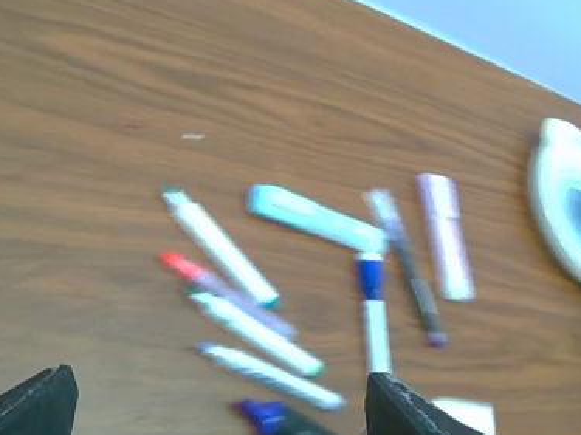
Give me the difference in range between the spot at pixel (106, 14) and the spot at pixel (24, 361), the first being farther. Give it in inches. No need to be exact. ~5 inches
The spot at pixel (504, 424) — depth? Give it in inches. No need to be exact. ~20 inches
Estimate the true distance between the spot at pixel (293, 267) and the spot at pixel (403, 420). Give it in inches. No need to be exact. ~13 inches
what depth is the spot at pixel (371, 169) at
Give it in inches. No need to be exact. ~21 inches
Am I right that the spot at pixel (403, 420) is closer to the camera than the spot at pixel (293, 267), or not? yes
how far apart the spot at pixel (24, 361) and the spot at pixel (106, 14)
Give it in inches. No need to be exact. ~10 inches
